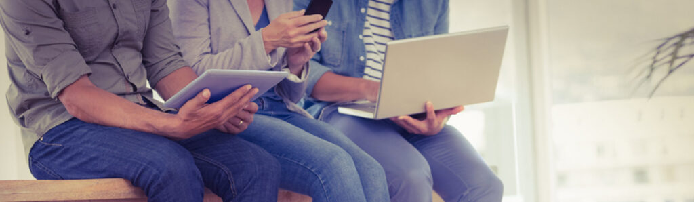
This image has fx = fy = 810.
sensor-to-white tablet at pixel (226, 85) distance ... 1.65 m
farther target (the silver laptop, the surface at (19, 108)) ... The silver laptop
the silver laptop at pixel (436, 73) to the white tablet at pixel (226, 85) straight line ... 0.61 m
